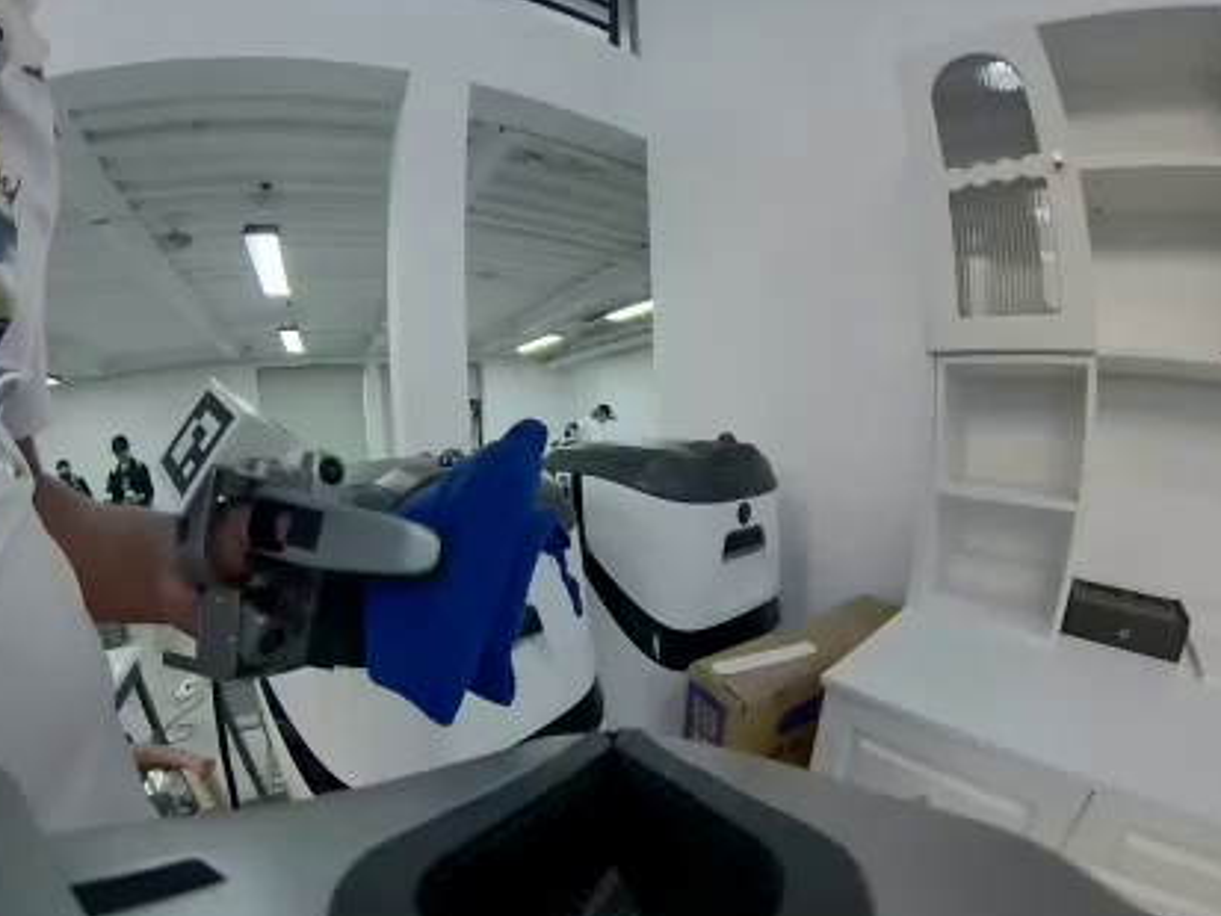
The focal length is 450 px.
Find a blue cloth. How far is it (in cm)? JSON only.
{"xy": [444, 636], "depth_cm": 18.7}
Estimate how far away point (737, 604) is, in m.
1.065
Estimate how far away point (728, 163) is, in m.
1.275
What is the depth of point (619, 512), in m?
0.993
